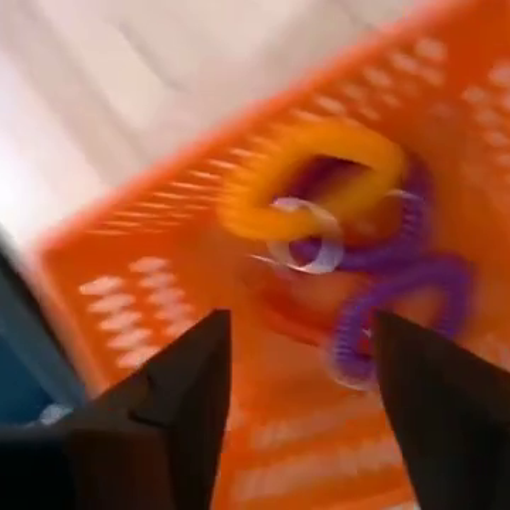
<question>Check the distance from my fingertips to the orange basket at (456, 84). (in centimeters)</question>
<answer>9.5 cm.</answer>
